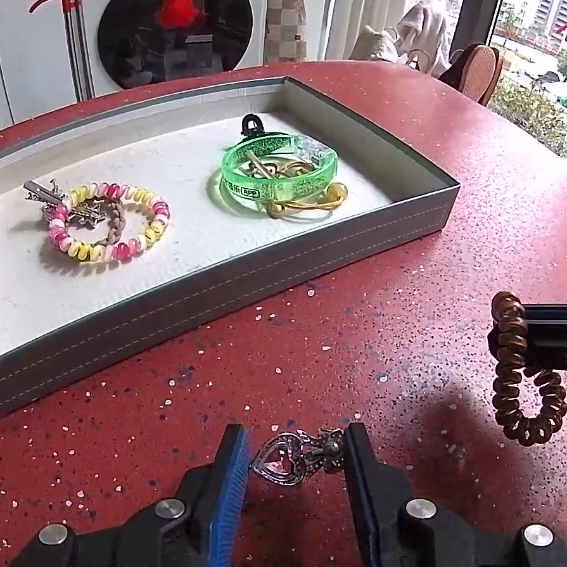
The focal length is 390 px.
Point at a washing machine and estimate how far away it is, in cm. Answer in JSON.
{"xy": [172, 9], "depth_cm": 82.1}
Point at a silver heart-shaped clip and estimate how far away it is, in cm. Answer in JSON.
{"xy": [289, 460], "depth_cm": 12.3}
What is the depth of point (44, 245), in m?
0.201
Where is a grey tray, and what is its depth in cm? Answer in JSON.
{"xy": [197, 317], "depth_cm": 17.3}
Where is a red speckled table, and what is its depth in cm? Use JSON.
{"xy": [102, 472], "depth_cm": 13.6}
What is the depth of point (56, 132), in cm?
23.2
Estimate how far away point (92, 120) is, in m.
0.244
